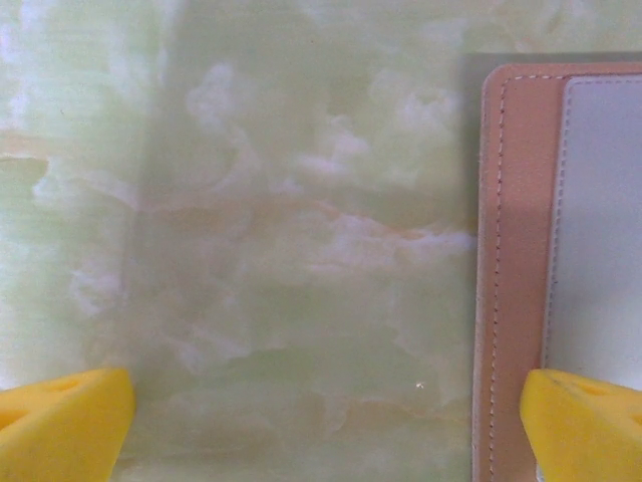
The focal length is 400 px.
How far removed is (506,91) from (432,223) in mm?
33

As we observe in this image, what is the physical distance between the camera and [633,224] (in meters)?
0.092

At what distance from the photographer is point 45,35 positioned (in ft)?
0.291

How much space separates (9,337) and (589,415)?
0.125 meters

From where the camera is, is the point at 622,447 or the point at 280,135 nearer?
the point at 622,447

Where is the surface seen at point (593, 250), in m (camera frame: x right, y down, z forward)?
(0.065, 0.002, 0.094)

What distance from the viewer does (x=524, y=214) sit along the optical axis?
3.57 inches

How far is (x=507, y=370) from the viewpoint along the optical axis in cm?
9.7

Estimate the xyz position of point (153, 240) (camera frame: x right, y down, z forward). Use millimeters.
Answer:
(-39, 0, 93)

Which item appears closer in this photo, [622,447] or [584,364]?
[622,447]

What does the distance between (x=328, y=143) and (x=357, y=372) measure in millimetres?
56

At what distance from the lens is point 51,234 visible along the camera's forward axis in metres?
0.092

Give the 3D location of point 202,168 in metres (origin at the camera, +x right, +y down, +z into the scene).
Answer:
(-0.028, -0.017, 0.092)

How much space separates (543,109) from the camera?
0.285 ft

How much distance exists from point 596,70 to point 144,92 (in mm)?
101

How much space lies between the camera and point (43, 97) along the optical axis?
90mm

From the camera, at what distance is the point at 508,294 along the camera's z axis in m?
0.095

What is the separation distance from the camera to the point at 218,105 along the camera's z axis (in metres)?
0.091

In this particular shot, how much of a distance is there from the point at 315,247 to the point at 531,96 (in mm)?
59

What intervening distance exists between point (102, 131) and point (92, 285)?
1.43 inches
